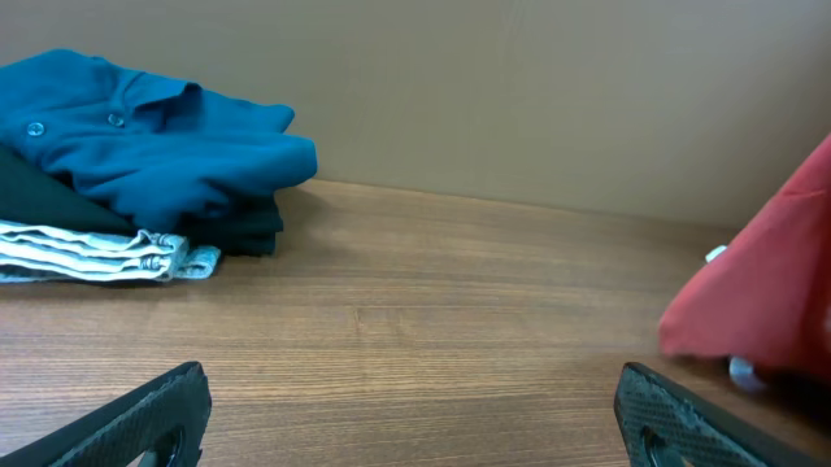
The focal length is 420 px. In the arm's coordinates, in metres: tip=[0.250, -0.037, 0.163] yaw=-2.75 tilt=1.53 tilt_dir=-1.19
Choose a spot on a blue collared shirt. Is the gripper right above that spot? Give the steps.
Blue collared shirt: at (143, 143)
Spot straight below the gripper: below the image
Gap right in the image ~ -0.224 m
Gap up in the image ~ 0.287 m
Image right, in the arm's axes = (cos(yaw), sin(yaw)) = (cos(-2.75), sin(-2.75)) = (-0.924, -0.382)
Image up, in the arm's axes = (-sin(yaw), cos(yaw)) = (0.382, -0.924)
Move = gap right * image right + gap up * image up = -0.224 * (-0.924, -0.382) + 0.287 * (0.382, -0.924) = (0.317, -0.180) m
Goal = tip + move = (0.250, -0.037) + (0.317, -0.180) = (0.567, -0.217) m
Length of the move = sqrt(0.317**2 + (-0.180)**2) = 0.365 m
Lined up (within 0.02 m)? 0.365 >= 0.02, so no
